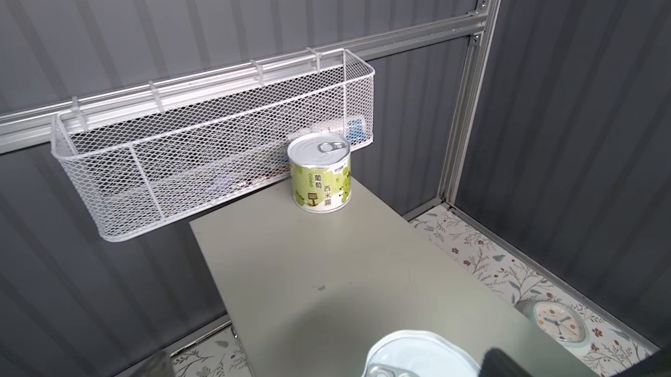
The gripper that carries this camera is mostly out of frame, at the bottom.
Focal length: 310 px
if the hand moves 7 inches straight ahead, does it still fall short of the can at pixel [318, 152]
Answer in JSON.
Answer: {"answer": true}
